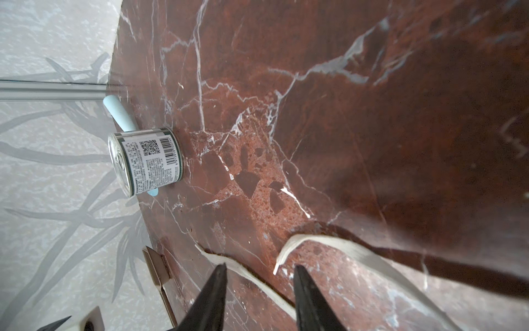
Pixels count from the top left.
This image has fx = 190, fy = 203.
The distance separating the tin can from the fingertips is 18.7 centimeters.
